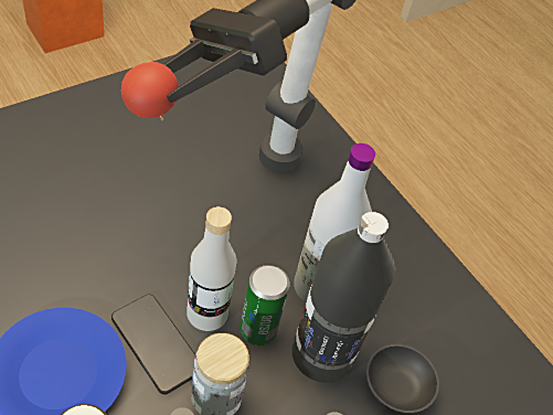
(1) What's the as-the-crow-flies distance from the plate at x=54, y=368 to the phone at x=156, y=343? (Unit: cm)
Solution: 13.9 cm
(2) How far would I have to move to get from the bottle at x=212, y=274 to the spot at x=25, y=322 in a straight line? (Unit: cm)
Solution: 27.9 cm
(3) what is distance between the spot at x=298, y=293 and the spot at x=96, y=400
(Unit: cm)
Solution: 33.0 cm
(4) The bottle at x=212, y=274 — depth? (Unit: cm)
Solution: 93.1 cm
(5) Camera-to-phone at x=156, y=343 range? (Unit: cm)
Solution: 101.1 cm
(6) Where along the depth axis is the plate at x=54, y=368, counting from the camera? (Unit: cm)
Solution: 97.3 cm
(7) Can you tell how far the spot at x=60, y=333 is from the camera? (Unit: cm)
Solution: 100.2 cm
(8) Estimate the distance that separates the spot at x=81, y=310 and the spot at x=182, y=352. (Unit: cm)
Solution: 15.4 cm
